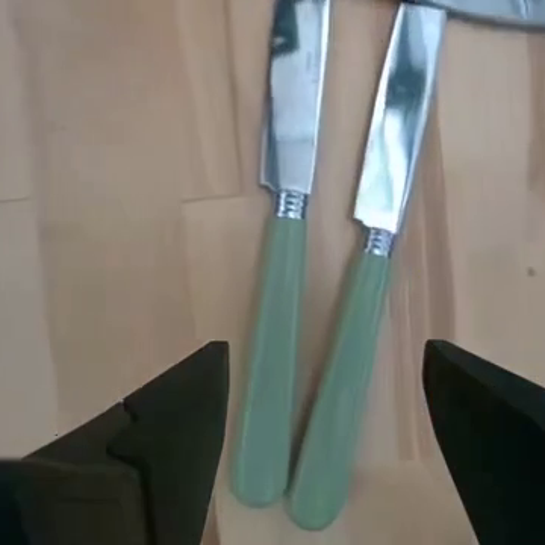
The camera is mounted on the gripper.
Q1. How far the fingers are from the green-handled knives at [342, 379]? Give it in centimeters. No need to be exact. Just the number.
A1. 5

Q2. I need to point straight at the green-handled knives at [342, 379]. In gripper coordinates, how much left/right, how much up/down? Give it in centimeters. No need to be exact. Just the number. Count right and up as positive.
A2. 1, -3

